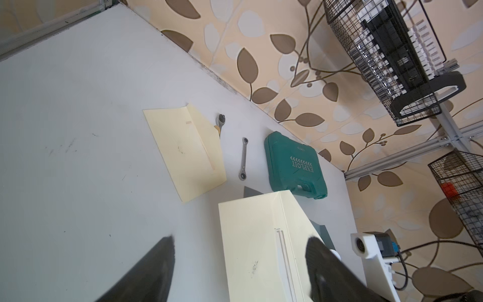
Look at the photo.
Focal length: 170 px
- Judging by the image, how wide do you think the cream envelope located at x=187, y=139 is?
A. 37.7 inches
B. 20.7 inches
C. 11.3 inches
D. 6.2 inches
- D.
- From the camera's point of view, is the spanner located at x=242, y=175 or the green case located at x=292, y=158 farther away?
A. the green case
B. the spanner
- A.
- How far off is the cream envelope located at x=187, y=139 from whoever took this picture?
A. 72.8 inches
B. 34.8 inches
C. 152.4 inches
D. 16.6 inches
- D.
